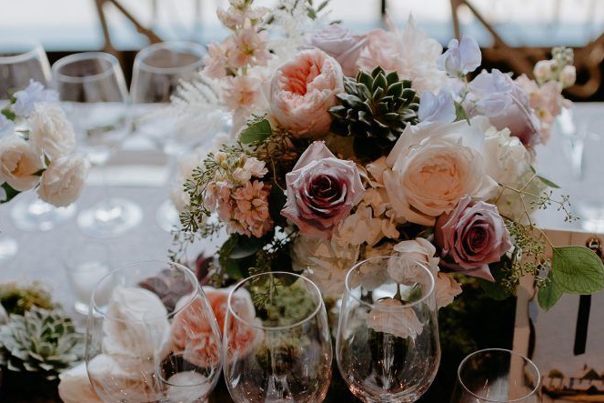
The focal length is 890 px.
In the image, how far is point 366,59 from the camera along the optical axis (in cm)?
102

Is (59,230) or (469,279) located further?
(59,230)

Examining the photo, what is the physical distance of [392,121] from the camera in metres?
0.95

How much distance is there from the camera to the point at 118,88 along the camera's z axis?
1.49 m

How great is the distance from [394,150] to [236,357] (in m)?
0.27

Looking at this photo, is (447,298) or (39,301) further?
(39,301)

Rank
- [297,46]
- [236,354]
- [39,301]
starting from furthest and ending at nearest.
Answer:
[39,301], [297,46], [236,354]

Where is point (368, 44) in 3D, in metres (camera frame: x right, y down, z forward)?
(0.08, -0.18, 1.03)

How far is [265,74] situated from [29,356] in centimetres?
48

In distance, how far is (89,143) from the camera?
1.53 meters

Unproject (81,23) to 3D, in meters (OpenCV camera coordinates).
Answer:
(-0.81, -0.65, 3.31)

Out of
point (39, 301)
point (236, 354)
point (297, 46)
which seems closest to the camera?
point (236, 354)

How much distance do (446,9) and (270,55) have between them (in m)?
2.38

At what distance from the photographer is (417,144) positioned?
90cm

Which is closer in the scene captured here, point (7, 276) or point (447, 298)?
point (447, 298)

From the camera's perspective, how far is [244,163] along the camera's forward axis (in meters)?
0.94

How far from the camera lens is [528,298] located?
1.06m

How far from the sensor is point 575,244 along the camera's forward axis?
1.03 m

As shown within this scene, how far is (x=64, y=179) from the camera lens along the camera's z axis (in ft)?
3.64

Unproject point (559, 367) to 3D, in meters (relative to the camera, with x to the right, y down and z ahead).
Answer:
(0.32, 0.20, 1.08)

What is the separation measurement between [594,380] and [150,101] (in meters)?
0.86

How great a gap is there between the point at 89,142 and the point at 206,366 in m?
0.71

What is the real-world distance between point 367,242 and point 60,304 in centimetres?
55
